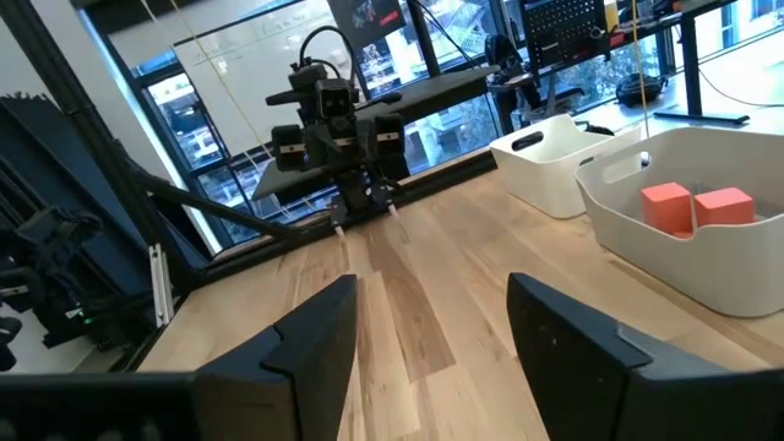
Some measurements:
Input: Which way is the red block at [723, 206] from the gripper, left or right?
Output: right
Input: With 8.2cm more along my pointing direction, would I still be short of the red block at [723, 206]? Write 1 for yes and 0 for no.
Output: 1
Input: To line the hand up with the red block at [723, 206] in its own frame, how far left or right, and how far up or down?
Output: right 23.8cm, then down 3.9cm
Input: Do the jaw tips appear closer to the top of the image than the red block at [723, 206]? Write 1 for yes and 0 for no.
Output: 0
